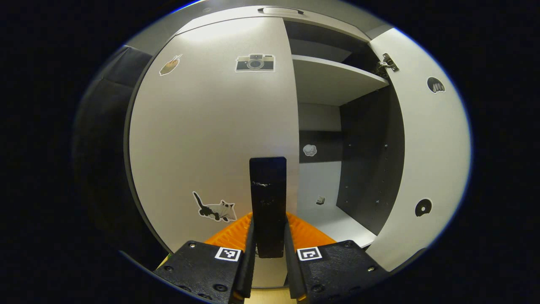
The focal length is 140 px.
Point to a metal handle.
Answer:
[280, 10]

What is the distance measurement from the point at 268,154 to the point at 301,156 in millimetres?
295

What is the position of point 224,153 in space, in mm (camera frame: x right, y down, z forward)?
(-50, 0, 142)

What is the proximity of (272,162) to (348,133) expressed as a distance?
38.9 centimetres

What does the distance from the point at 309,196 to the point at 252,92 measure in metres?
0.423

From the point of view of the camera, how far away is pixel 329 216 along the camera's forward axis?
38.1 centimetres

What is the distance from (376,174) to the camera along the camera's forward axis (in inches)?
10.35

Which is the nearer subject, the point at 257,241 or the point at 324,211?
the point at 257,241

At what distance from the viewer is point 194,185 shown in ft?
0.468

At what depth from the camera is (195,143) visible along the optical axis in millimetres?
138

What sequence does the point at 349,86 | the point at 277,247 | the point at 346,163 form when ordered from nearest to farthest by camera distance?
the point at 277,247 < the point at 349,86 < the point at 346,163

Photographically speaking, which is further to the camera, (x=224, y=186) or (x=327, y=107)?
(x=327, y=107)

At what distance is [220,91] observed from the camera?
13.4 cm

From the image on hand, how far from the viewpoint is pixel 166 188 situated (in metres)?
0.140

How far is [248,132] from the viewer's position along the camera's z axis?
0.466ft

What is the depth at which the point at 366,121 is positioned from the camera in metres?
0.294

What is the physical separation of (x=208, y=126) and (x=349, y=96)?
1.249 ft

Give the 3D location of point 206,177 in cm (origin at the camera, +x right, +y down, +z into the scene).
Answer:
(-7.5, 3.2, 14.3)
